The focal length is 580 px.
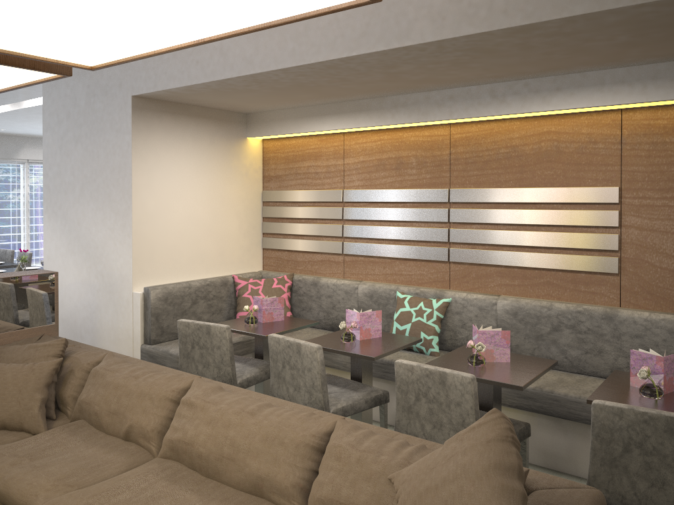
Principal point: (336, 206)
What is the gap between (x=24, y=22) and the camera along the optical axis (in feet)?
4.73

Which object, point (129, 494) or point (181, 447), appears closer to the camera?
point (129, 494)

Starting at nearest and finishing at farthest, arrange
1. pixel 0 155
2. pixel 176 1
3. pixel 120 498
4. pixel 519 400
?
1. pixel 176 1
2. pixel 120 498
3. pixel 519 400
4. pixel 0 155

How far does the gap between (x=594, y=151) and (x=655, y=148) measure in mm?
320

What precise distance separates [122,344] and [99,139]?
4.93 ft

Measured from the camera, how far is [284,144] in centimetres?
491

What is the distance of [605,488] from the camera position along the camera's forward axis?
6.66ft

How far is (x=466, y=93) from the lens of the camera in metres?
3.71

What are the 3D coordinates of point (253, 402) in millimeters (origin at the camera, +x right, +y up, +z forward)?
(-331, -779, 2311)

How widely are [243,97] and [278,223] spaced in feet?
4.09

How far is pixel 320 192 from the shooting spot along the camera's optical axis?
4661 mm

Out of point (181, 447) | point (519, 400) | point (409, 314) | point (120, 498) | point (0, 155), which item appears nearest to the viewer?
point (120, 498)

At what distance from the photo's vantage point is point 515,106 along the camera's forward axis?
3.52m

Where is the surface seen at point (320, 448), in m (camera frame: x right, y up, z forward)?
(-0.06, -0.85, 2.04)

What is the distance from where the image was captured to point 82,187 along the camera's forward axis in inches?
174

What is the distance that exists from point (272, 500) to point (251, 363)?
1.54m

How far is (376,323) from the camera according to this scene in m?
3.39

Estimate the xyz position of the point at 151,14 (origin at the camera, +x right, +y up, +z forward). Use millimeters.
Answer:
(-441, 458, 1382)

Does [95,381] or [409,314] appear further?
[409,314]

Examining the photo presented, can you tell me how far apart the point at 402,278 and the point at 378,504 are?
2528 millimetres

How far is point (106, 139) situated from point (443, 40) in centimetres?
270

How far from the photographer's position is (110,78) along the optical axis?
13.7 feet

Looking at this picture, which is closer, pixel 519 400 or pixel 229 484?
pixel 229 484
